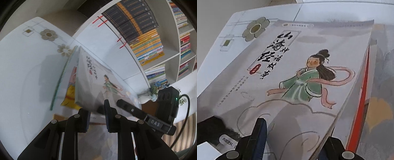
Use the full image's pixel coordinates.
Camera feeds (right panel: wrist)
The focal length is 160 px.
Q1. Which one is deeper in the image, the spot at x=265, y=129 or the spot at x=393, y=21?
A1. It's the spot at x=393, y=21.

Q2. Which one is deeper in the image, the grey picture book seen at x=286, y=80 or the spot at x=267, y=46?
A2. It's the spot at x=267, y=46.

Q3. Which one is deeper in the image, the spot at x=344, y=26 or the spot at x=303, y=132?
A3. It's the spot at x=344, y=26.

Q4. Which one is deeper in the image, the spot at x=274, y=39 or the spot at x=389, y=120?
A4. It's the spot at x=274, y=39.

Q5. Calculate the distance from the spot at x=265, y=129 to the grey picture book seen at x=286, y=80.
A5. approx 0.061 m

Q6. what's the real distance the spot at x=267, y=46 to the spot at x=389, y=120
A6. Somewhere around 0.194 m.

